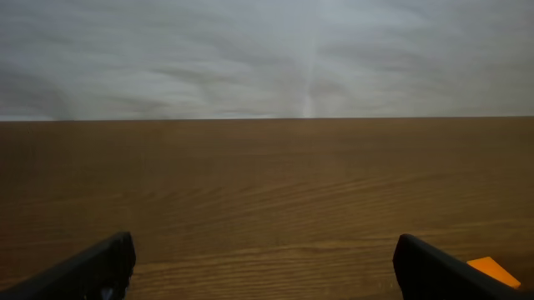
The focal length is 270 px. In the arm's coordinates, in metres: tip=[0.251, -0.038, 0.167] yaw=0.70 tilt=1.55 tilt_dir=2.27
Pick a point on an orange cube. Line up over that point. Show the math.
Orange cube: pixel (494, 269)
Where the gripper would land: below the picture
Error right in the picture ≈ 0.272 m
Error up in the picture ≈ 0.155 m
Picture right, in the arm's axes = (cos(yaw), sin(yaw)) = (cos(0.70), sin(0.70)) = (0.765, 0.644)
Picture up, in the arm's axes = (-sin(yaw), cos(yaw)) = (-0.644, 0.765)
Move = error right × picture right + error up × picture up = 0.272 × (0.765, 0.644) + 0.155 × (-0.644, 0.765) = (0.108, 0.294) m
New position = tip + move = (0.251, -0.038) + (0.108, 0.294) = (0.359, 0.256) m
Length of the move = √(0.108² + 0.294²) = 0.313 m
Lined up to begin with (within 0.02 m)? 0.313 ≥ 0.02, so no
